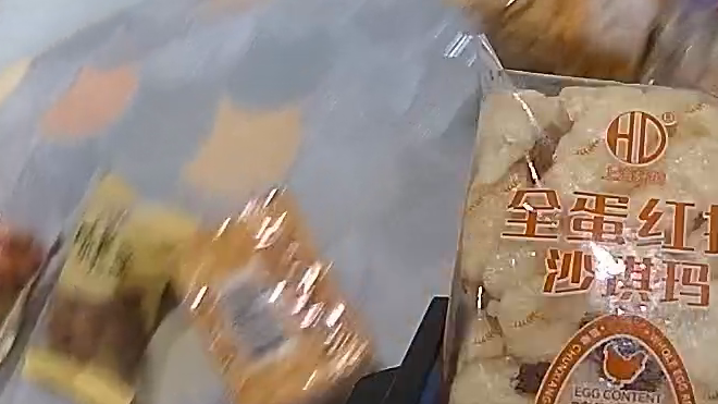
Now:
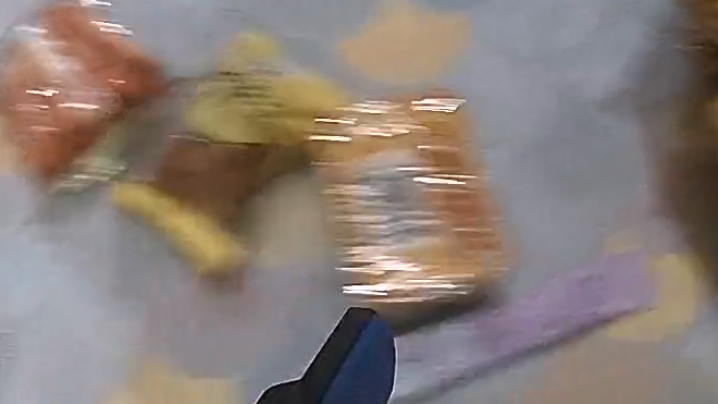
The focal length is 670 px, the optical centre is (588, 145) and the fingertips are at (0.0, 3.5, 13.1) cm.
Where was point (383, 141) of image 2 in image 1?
[241, 254]
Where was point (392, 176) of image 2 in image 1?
[245, 292]
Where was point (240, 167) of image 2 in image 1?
[120, 315]
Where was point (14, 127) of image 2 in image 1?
out of view
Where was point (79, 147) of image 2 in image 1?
out of view
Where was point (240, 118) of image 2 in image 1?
[109, 268]
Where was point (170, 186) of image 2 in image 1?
[68, 350]
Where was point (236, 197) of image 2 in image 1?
[128, 343]
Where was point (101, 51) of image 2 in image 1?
out of view
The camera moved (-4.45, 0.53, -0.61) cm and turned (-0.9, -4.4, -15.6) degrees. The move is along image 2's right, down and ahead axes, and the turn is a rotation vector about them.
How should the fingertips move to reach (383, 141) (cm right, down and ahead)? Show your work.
In image 1: (241, 254)
Lens distortion: too large to triangulate
Depth ≈ 22.7 cm
Right of the camera ≈ -7.2 cm
Down from the camera ≈ -0.1 cm
Offset = (right, down, depth) − fingertips = (-7.2, -0.1, 22.7) − (0.0, 3.5, 13.1) = (-7.2, -3.6, 9.6) cm
Would closing now pinch that exact spot? no
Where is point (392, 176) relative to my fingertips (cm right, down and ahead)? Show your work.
In image 1: (245, 292)
Lens distortion: too large to triangulate
Depth ≈ 22.2 cm
Right of the camera ≈ -6.7 cm
Down from the camera ≈ 1.1 cm
Offset = (right, down, depth) − fingertips = (-6.7, 1.1, 22.2) − (0.0, 3.5, 13.1) = (-6.7, -2.4, 9.1) cm
Would closing now pinch that exact spot? no
